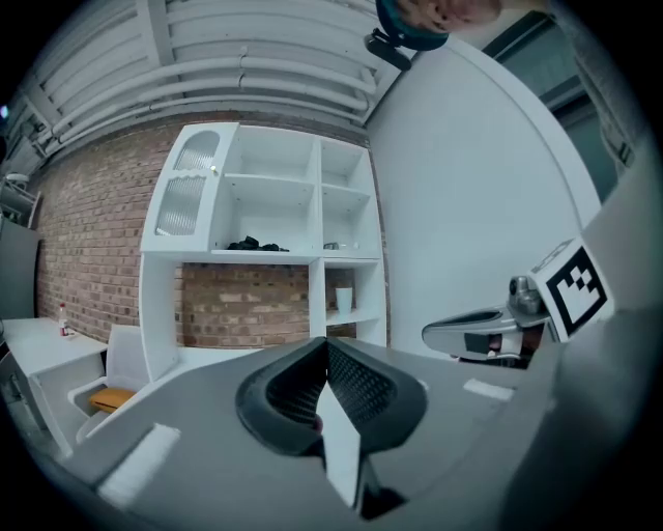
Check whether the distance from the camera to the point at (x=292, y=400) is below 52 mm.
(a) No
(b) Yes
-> (a)
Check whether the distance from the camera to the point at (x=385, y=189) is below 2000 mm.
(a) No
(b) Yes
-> (b)
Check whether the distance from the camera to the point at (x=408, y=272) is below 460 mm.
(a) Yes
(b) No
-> (b)
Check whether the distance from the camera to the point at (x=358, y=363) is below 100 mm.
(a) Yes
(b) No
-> (a)
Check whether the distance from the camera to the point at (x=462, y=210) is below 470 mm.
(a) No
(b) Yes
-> (a)
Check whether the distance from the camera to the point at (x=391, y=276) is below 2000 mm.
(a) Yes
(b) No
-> (a)
